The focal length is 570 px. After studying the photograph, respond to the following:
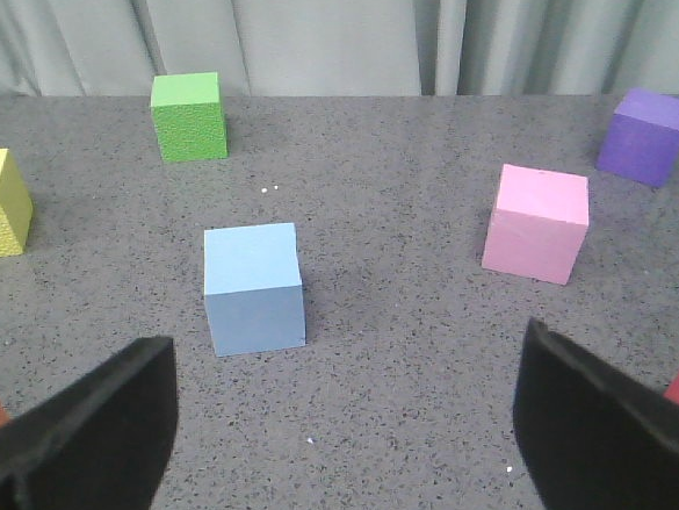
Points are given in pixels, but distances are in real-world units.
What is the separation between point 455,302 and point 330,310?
9.1 cm

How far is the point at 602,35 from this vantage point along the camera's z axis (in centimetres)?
62.3

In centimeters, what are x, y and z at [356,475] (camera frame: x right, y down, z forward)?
(1.0, 12.2, 32.0)

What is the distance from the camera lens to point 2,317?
0.404 metres

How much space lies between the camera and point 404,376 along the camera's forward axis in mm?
368

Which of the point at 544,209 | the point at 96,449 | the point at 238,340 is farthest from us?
the point at 544,209

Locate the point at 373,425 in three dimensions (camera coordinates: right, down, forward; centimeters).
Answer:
(2.0, 10.1, 34.2)

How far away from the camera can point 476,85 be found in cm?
67.5

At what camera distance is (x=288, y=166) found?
1.787 ft

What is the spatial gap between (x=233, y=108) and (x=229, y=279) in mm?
334

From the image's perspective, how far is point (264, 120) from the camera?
0.609 metres

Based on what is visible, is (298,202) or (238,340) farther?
(298,202)

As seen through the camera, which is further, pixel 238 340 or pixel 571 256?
pixel 571 256

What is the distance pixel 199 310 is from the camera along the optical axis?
1.343 ft

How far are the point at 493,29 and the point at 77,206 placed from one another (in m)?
0.468

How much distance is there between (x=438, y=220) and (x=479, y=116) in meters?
0.190

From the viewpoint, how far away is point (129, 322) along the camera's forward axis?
1.319ft

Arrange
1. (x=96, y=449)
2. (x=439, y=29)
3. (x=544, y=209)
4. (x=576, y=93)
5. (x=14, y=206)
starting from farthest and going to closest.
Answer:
1. (x=576, y=93)
2. (x=439, y=29)
3. (x=14, y=206)
4. (x=544, y=209)
5. (x=96, y=449)

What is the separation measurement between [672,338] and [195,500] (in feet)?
1.053

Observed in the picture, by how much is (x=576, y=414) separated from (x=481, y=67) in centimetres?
63.5

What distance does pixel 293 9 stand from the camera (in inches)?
23.45

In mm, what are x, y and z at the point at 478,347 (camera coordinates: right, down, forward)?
(94, 62, 385)

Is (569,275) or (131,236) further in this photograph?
(131,236)
